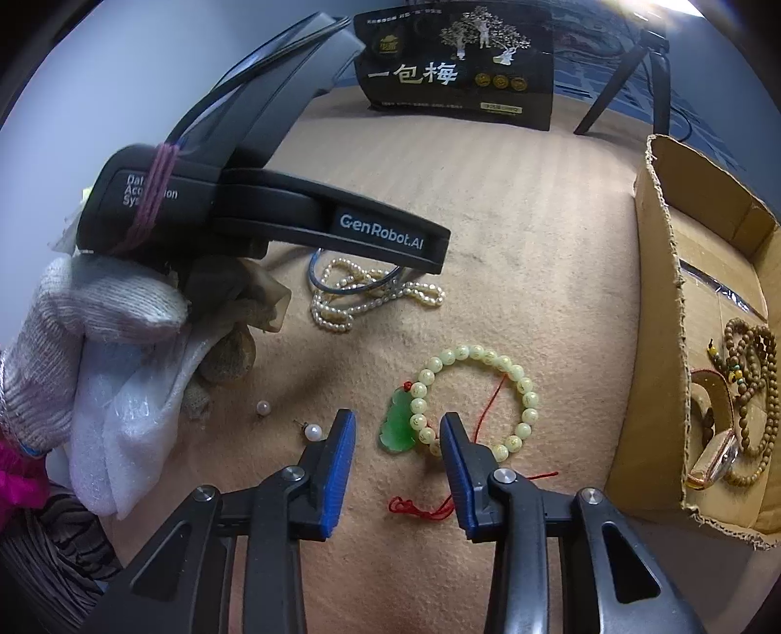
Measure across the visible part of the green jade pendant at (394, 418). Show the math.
True size ≈ 3.0 cm
Opposite edges: (393, 392), (397, 452)
Apparent size = √((397 - 393)² + (452 - 392)²) = 60 px
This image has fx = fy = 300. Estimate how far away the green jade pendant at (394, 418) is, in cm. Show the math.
Depth = focal length · true size / apparent size = 300 · 3.0 / 60 = 15.0 cm
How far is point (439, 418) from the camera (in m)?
0.138
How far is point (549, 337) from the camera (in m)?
0.142
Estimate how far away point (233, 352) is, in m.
0.117
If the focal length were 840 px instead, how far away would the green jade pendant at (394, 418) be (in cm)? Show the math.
Depth = focal length · true size / apparent size = 840 · 3.0 / 60 = 42.0 cm
